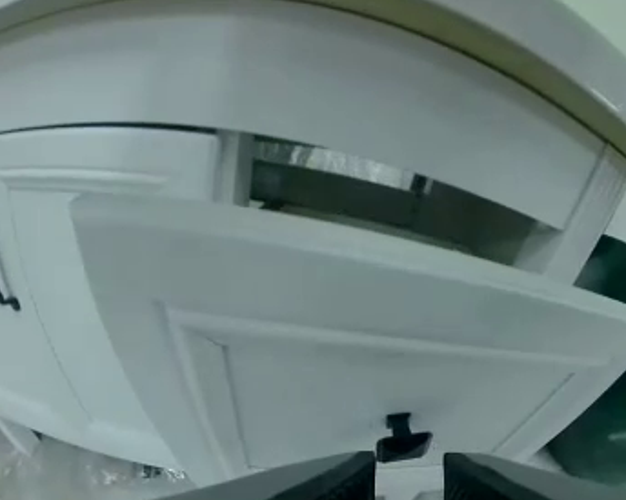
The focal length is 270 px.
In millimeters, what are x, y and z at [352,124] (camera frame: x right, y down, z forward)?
(22, -84, 183)

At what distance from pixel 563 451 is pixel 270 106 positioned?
0.99 metres

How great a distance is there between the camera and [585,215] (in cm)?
17.5

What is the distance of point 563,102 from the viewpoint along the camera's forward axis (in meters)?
0.14

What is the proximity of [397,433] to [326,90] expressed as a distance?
213 mm

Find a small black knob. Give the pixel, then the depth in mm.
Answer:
(401,439), 120 mm

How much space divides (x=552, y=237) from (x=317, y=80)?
0.24 meters

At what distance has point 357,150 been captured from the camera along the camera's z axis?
7.43 inches

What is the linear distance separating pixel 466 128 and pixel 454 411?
0.624ft

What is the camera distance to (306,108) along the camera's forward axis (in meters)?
0.18

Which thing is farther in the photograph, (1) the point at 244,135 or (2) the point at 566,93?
(1) the point at 244,135

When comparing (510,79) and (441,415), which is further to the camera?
(510,79)

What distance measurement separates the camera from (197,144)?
0.20 metres

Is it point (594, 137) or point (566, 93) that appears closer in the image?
point (566, 93)

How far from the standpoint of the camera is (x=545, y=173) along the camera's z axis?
171 mm

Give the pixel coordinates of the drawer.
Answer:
(368, 344)

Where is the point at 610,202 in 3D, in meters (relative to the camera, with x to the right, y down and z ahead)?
(0.267, -0.066, 0.165)

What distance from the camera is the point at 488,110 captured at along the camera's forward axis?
0.16 m

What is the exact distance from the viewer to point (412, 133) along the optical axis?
17.9 cm
